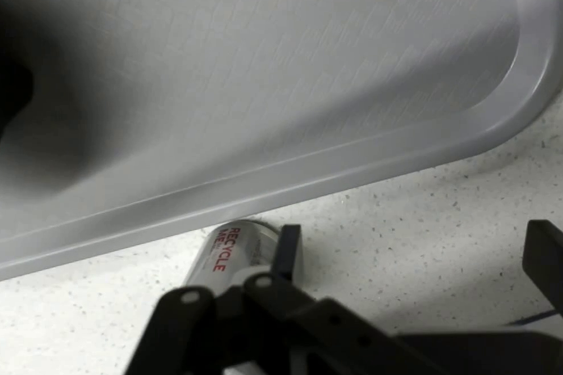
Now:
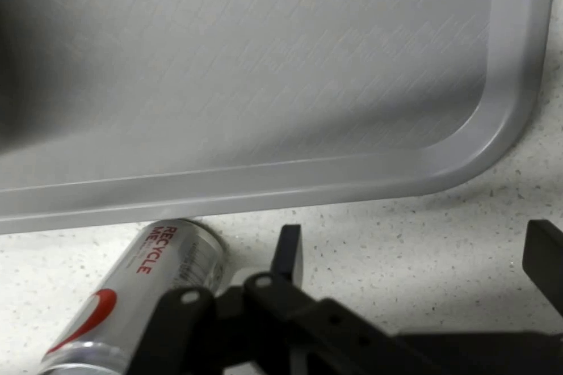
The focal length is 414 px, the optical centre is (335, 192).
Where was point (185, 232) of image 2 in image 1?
[248, 231]
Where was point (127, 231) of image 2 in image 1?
[194, 240]
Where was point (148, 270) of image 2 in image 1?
[223, 268]
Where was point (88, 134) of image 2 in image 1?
[148, 152]
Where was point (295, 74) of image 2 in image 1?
[330, 58]
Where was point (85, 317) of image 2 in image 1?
hidden
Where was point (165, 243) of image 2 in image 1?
[232, 243]
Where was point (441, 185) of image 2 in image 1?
[491, 142]
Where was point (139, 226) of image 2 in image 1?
[204, 234]
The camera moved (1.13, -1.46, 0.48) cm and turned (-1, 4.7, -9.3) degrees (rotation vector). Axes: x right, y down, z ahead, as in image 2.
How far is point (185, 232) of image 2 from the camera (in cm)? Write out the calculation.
In image 1: (248, 231)
Lens distortion: small
Corrected for the turn = (248, 231) rotated by (1, -4.7, 9.3) degrees = (207, 207)
Shift in y = 207 - 232 = -25 px
Pixels from centre = 207 - 192 = 15 px
Depth = (focal length · move down - pixels from centre · move ahead) / shift = (414 · (-1.46) - 15 · 0.48) / (-25) = (-604.44 - 7.2) / (-25) = -611.64 / (-25) = 24.5 cm
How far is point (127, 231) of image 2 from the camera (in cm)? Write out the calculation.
In image 1: (194, 240)
Lens distortion: small
Corrected for the turn = (194, 240) rotated by (1, -4.7, 9.3) degrees = (150, 207)
Shift in y = 207 - 231 = -24 px
Pixels from centre = 207 - 192 = 15 px
Depth = (focal length · move down - pixels from centre · move ahead) / shift = (414 · (-1.46) - 15 · 0.48) / (-24) = (-604.44 - 7.2) / (-24) = -611.64 / (-24) = 25.5 cm
